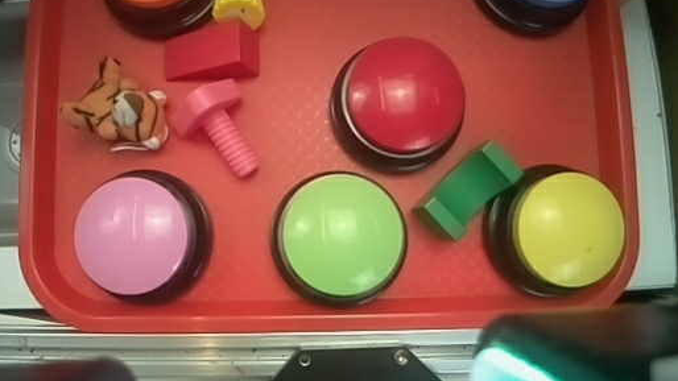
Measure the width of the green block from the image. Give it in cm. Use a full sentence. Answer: The physical width of the green block comes out to 3.1 cm.
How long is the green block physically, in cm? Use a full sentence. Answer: In real life, the green block is about 6.6 cm long.
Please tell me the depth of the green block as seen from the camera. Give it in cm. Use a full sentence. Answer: From the viewpoint of this photo, the green block is 28.0 cm away.
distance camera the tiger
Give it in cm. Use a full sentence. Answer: The image puts the tiger at a depth of 25.9 cm.
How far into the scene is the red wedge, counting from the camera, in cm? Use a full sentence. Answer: Along the camera's viewing axis, the red wedge is 27.7 cm out.
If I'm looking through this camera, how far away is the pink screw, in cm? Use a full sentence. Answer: From the viewpoint of this photo, the pink screw is 26.8 cm away.
